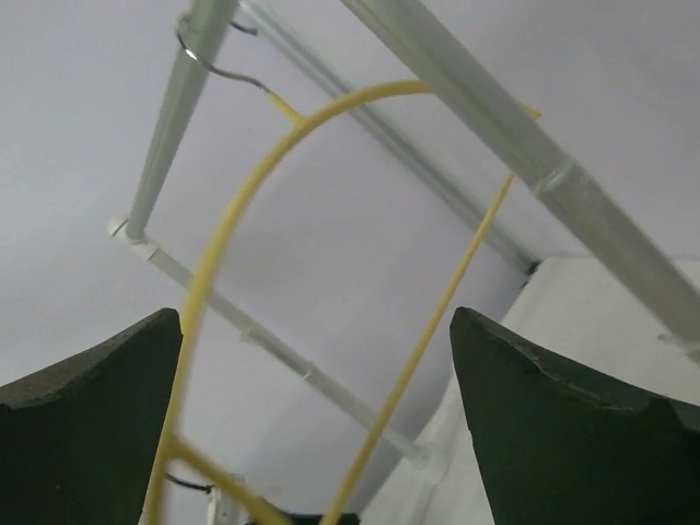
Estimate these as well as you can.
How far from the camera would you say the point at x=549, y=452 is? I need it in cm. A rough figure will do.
9 cm
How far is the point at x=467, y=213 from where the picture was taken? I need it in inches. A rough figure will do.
35 in
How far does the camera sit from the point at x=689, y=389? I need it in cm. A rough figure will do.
49 cm
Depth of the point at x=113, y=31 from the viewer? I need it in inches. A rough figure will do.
28 in
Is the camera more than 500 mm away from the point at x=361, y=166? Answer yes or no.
yes
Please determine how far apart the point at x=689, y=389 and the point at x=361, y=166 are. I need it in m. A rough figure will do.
0.56 m
